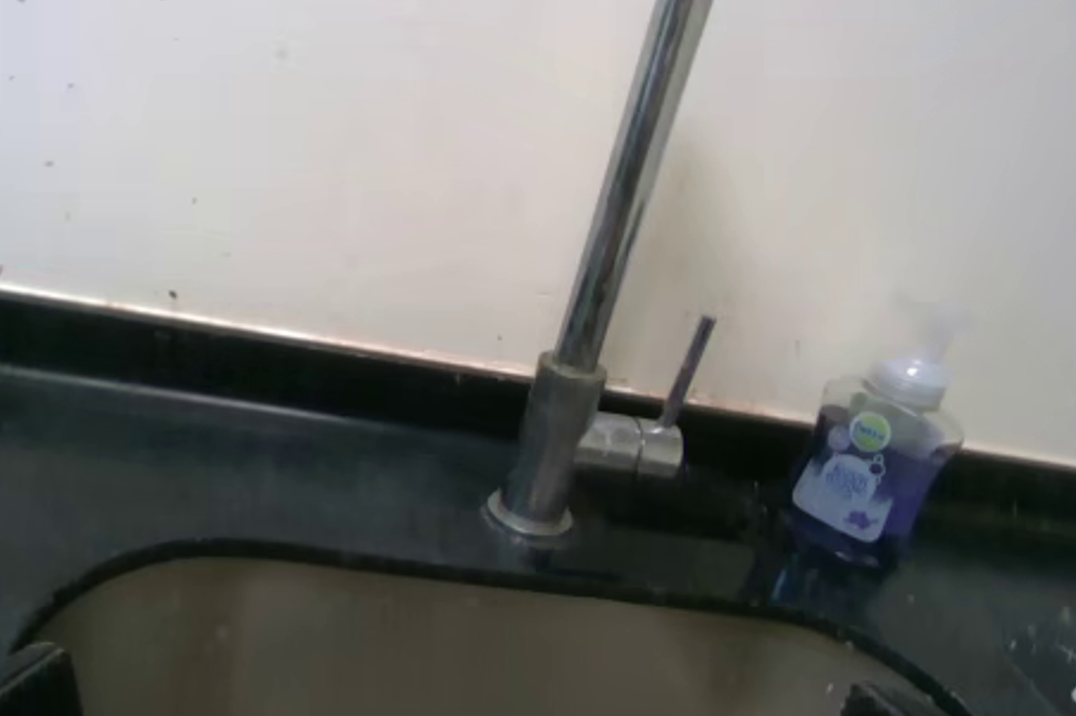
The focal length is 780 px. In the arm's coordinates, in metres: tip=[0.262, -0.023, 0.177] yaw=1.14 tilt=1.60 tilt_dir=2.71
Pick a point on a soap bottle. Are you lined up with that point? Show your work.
Soap bottle: pixel (872, 462)
Going straight down, the gripper lands: below the picture
Offset right in the picture ≈ 0.247 m
Offset up in the picture ≈ 0.307 m
Picture right, in the arm's axes = (cos(yaw), sin(yaw)) = (cos(1.14), sin(1.14)) = (0.418, 0.909)
Picture up, in the arm's axes = (-sin(yaw), cos(yaw)) = (-0.909, 0.418)
Move = offset right × picture right + offset up × picture up = 0.247 × (0.418, 0.909) + 0.307 × (-0.909, 0.418) = (-0.176, 0.353) m
Target = tip + move = (0.262, -0.023) + (-0.176, 0.353) = (0.086, 0.330) m
Distance to move = √((-0.176)² + 0.353²) = 0.394 m
Lined up (within 0.02 m)? 0.394 ≥ 0.02, so no
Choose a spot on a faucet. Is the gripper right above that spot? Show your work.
Faucet: pixel (615, 260)
Going straight down, the gripper lands: below the picture
Offset right in the picture ≈ 0.073 m
Offset up in the picture ≈ 0.288 m
Picture right, in the arm's axes = (cos(yaw), sin(yaw)) = (cos(1.14), sin(1.14)) = (0.418, 0.909)
Picture up, in the arm's axes = (-sin(yaw), cos(yaw)) = (-0.909, 0.418)
Move = offset right × picture right + offset up × picture up = 0.073 × (0.418, 0.909) + 0.288 × (-0.909, 0.418) = (-0.231, 0.187) m
Target = tip + move = (0.262, -0.023) + (-0.231, 0.187) = (0.031, 0.164) m
Distance to move = √((-0.231)² + 0.187²) = 0.297 m
Lined up (within 0.02 m)? 0.297 ≥ 0.02, so no
